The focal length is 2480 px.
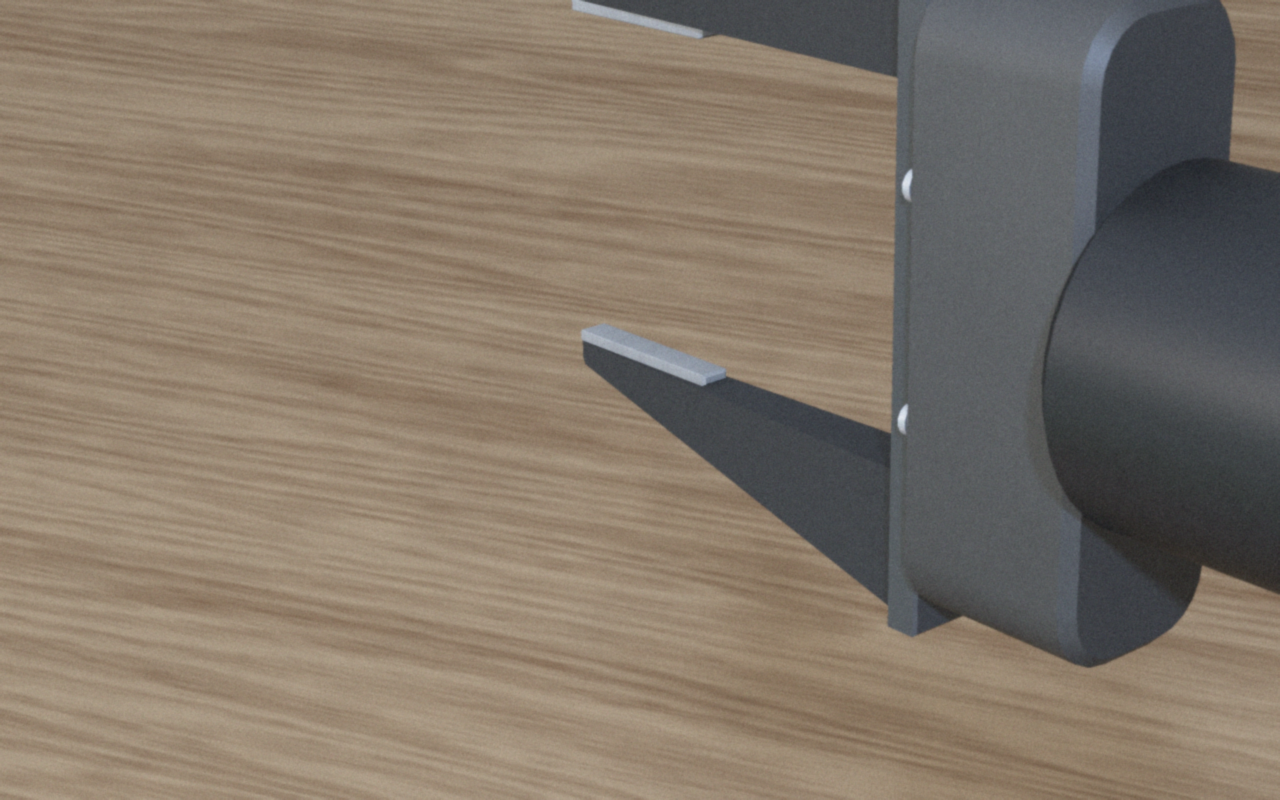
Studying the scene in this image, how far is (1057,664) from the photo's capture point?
1.520 m

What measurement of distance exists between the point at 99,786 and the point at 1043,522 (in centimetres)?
129.0

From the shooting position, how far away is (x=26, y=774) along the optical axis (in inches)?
61.08

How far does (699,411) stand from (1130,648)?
0.289 ft

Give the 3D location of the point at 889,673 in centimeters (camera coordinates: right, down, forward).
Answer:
(15.4, 16.9, 153.0)

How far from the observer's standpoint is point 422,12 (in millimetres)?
2099

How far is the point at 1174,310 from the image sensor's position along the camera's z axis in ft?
0.968

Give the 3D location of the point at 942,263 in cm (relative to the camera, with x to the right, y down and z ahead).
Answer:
(4.0, -1.8, 33.2)

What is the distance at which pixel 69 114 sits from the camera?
80.79 inches

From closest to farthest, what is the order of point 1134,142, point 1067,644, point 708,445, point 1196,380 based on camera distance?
point 1196,380, point 1134,142, point 1067,644, point 708,445

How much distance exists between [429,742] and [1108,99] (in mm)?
1265

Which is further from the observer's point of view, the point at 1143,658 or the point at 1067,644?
the point at 1143,658

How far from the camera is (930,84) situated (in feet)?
1.068

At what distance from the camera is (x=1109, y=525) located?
0.318 metres

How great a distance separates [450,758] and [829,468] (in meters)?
1.174

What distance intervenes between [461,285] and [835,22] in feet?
4.912

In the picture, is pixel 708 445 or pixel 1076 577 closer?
pixel 1076 577

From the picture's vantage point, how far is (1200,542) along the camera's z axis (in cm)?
30.1

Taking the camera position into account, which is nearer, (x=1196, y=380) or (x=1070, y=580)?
(x=1196, y=380)

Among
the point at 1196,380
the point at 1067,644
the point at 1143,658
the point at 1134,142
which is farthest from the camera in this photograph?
the point at 1143,658

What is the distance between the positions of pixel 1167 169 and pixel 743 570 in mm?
1300

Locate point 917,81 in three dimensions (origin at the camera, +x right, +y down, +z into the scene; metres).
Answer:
(0.037, -0.042, 0.327)

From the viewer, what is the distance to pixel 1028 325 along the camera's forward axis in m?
0.322
